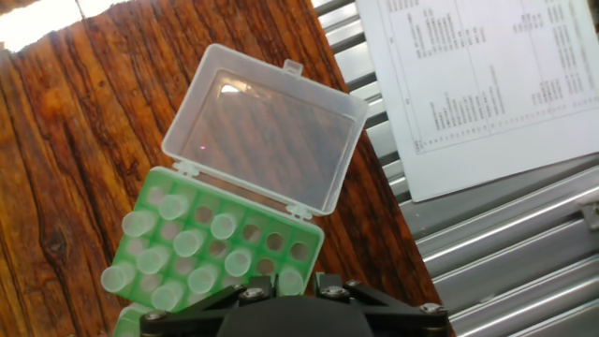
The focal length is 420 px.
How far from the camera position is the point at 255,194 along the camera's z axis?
11.68 inches

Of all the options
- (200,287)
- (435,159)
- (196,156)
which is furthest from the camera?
(435,159)

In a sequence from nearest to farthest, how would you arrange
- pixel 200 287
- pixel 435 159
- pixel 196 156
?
pixel 200 287, pixel 196 156, pixel 435 159

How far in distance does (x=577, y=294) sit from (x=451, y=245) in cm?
13.0

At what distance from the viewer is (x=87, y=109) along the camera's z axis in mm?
414

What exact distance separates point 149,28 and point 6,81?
0.150 metres

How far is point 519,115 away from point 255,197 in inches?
10.83

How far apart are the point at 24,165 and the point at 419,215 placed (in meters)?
0.386

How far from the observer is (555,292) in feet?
1.334

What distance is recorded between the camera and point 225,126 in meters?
0.324

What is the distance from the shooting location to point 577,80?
16.09 inches

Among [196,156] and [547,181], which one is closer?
[196,156]

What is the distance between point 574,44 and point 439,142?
161 mm

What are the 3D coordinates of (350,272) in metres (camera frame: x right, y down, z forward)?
(0.046, 0.104, 0.407)

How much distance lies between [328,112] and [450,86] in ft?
0.528

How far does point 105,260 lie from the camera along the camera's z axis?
16.08 inches

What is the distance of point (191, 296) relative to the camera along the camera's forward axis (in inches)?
10.56

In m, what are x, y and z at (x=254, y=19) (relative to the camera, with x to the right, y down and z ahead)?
(-0.048, -0.142, 0.414)

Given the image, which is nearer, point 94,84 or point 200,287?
point 200,287

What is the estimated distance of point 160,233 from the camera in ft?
0.881

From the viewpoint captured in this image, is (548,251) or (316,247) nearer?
(316,247)

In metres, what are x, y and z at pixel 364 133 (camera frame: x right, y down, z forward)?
(0.060, -0.031, 0.411)

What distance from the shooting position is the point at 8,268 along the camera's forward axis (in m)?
0.409
